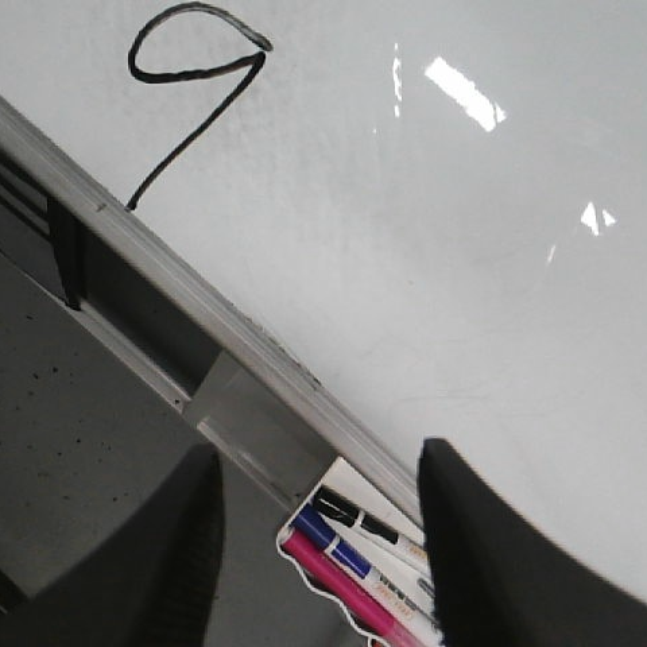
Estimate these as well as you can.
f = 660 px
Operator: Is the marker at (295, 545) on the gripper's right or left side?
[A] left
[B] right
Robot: A
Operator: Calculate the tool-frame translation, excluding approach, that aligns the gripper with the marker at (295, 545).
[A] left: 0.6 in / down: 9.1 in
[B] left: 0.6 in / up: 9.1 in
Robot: A
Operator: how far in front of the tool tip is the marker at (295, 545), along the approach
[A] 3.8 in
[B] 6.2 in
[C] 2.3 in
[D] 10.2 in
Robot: D
